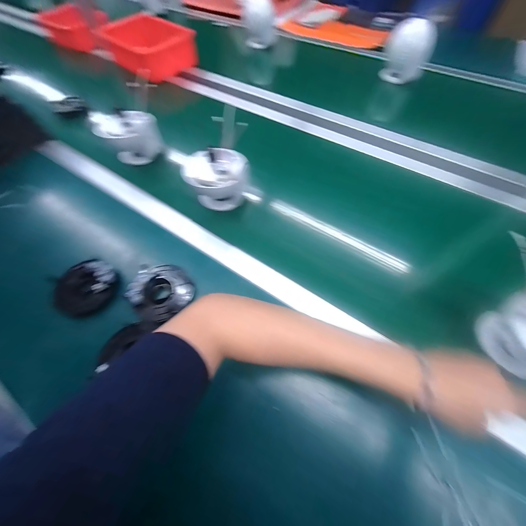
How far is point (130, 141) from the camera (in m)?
0.502
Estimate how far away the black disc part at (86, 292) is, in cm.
39.0
